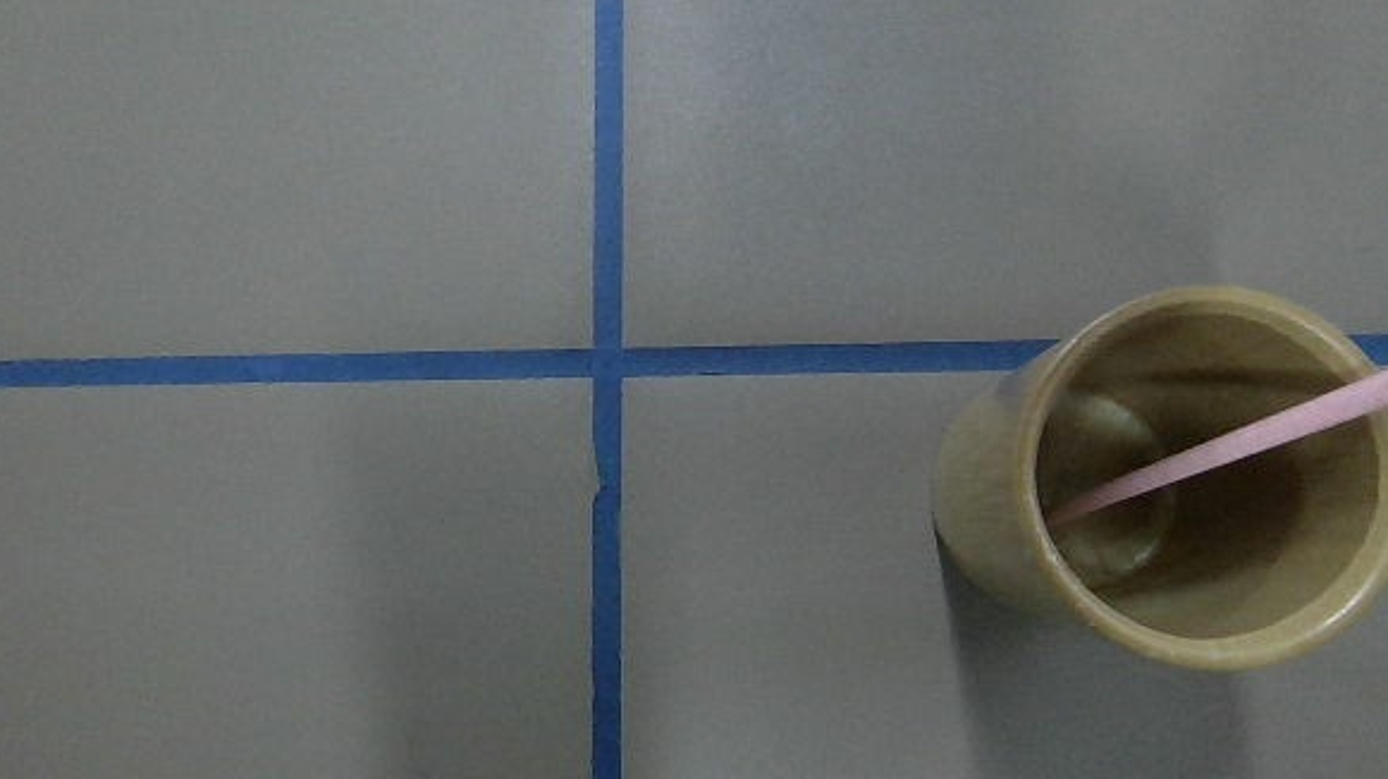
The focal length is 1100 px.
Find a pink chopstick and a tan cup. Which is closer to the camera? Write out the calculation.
Pink chopstick: pixel (1319, 414), depth ~ 24.1 cm
Tan cup: pixel (985, 498), depth ~ 27.1 cm
Compare the depths: 24.1 < 27.1
Closer: pink chopstick
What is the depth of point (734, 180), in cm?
38.4
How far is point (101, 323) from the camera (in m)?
0.40
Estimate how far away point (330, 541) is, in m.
0.38
